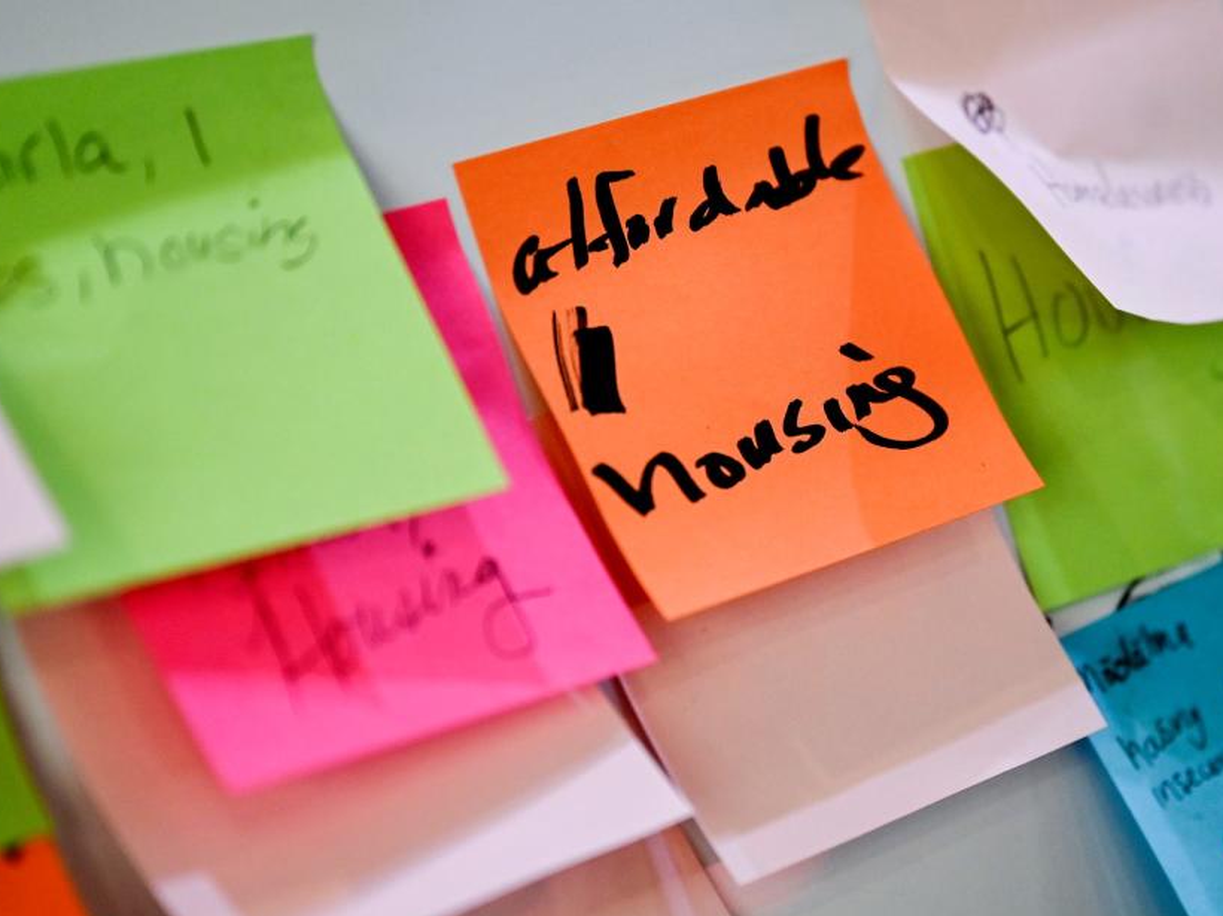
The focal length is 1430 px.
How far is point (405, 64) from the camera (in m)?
0.24
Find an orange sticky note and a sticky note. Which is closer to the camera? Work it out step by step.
Orange sticky note: at (738, 338), depth ≈ 25.5 cm
Sticky note: at (396, 595), depth ≈ 22.6 cm
Compare the depths: 22.6 < 25.5
Closer to the camera: sticky note
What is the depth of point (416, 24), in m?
0.24
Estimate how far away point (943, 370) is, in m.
0.27
